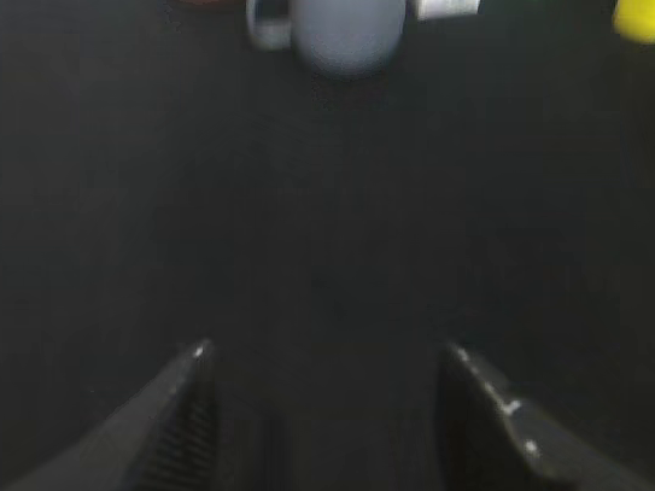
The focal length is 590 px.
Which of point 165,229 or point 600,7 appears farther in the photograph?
point 600,7

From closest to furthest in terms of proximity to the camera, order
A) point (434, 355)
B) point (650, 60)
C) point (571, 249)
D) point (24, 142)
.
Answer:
point (434, 355) → point (571, 249) → point (24, 142) → point (650, 60)

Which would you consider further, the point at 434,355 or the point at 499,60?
the point at 499,60

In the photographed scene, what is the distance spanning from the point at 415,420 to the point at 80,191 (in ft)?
0.828

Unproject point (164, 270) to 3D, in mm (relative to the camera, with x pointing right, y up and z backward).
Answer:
(-94, -15, -342)

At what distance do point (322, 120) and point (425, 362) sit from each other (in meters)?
0.198

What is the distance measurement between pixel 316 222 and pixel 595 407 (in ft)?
0.583

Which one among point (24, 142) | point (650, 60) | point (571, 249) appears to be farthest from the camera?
point (650, 60)

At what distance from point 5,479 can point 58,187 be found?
0.186m

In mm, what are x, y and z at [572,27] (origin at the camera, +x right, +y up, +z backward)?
(203, 181, -496)

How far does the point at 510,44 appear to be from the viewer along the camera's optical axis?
481 millimetres

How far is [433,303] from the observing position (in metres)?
0.328

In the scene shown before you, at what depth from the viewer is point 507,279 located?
338 mm

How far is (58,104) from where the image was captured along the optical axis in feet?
1.433

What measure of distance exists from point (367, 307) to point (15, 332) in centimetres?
19.0

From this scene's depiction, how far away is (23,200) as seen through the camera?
1.236ft

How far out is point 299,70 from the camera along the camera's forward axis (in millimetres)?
462

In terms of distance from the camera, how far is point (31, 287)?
335 millimetres

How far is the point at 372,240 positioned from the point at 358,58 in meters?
0.165

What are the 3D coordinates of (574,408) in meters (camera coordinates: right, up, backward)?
(0.118, -0.078, -0.292)

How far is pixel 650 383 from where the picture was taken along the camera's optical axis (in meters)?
0.300

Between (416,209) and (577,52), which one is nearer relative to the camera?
(416,209)

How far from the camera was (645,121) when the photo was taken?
42.1cm
